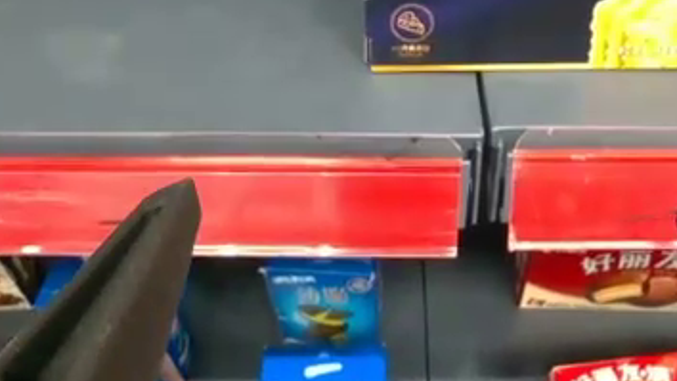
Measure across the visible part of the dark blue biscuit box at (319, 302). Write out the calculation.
True span ≈ 9.4 cm
Edges: (272, 302), (379, 302)
Span in pixels = 379 - 272 = 107 px
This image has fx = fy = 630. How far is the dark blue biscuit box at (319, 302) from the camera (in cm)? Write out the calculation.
Depth = focal length · true span / span in pixels = 630 · 9.4 / 107 = 55.3 cm
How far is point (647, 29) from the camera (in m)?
0.236
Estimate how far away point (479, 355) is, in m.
0.602
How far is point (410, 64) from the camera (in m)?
0.250
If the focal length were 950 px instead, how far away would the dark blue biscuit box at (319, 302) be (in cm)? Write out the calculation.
Depth = focal length · true span / span in pixels = 950 · 9.4 / 107 = 83.5 cm
